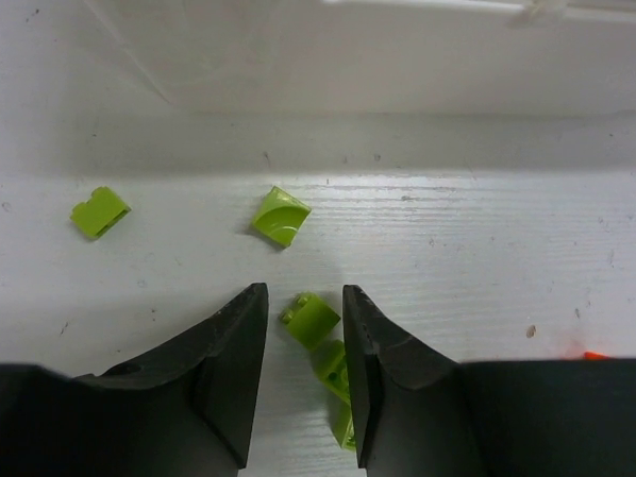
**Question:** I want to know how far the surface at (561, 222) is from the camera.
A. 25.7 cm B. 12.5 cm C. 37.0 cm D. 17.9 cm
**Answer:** D

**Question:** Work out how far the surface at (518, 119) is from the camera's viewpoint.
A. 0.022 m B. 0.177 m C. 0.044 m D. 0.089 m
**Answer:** B

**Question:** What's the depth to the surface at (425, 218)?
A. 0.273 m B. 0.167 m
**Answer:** B

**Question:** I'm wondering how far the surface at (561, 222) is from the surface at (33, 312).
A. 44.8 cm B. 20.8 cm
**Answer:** B

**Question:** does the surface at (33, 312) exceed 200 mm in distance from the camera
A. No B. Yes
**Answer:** A

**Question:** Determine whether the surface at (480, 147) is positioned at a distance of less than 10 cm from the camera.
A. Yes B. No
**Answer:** B

